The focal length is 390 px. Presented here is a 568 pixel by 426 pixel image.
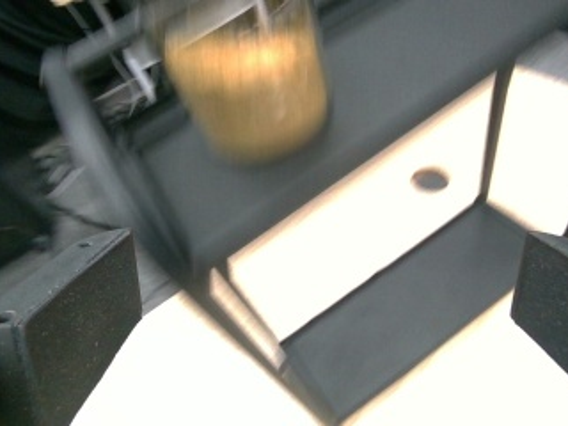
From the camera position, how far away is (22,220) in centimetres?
148.0

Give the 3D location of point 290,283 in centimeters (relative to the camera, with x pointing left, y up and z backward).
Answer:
(-0.9, -9.9, -54.5)

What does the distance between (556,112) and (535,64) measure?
0.14m

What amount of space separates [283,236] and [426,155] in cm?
26.9

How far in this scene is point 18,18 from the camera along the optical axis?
1.60 metres

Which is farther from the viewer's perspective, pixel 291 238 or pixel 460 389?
pixel 291 238

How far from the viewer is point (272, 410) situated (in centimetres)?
40.2

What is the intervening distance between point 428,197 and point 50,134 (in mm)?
1982

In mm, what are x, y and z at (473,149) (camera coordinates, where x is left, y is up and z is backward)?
(-300, 100, -605)

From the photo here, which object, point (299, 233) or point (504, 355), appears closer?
point (504, 355)

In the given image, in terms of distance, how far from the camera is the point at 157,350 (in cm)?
47.6

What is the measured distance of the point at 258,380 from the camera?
1.409 ft

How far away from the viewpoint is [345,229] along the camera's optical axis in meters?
0.58

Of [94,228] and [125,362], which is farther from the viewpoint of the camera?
[94,228]

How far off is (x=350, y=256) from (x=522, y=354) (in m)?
0.23

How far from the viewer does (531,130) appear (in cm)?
58.5

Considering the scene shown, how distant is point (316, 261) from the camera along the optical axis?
555mm
